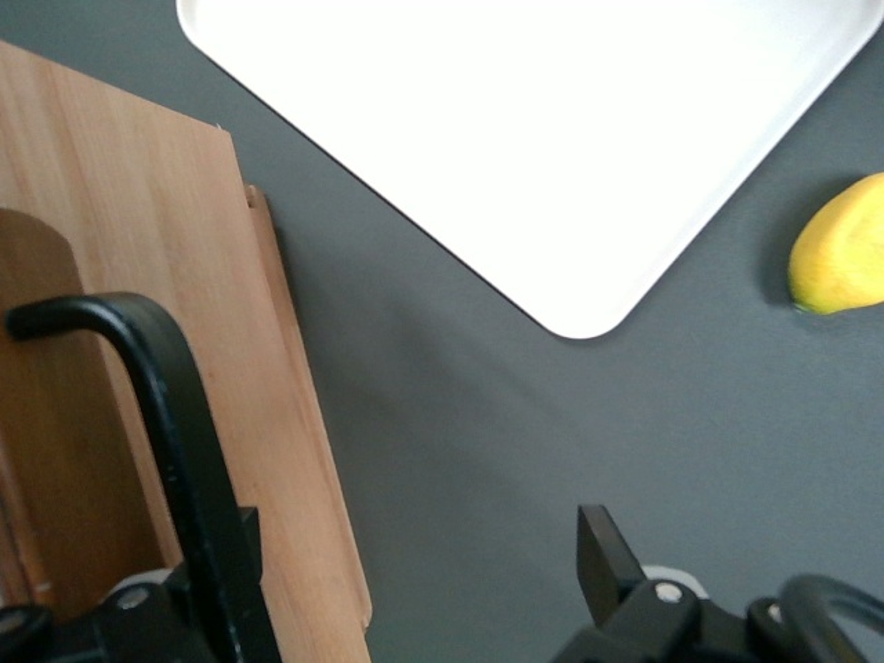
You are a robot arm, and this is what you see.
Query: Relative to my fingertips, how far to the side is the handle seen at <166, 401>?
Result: Roughly 5 cm to the left.
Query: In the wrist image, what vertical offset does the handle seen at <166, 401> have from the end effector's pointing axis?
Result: Around 5 cm up, I think.
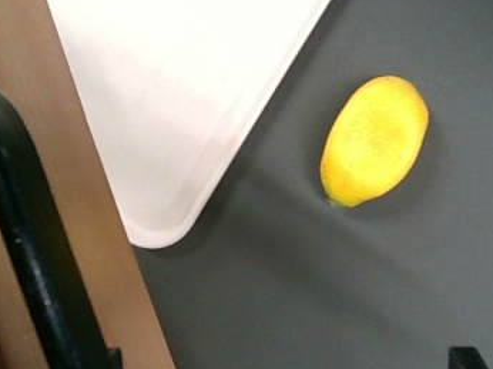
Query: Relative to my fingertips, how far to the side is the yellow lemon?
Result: Roughly 4 cm to the right.
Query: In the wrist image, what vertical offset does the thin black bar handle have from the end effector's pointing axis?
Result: Around 5 cm up, I think.
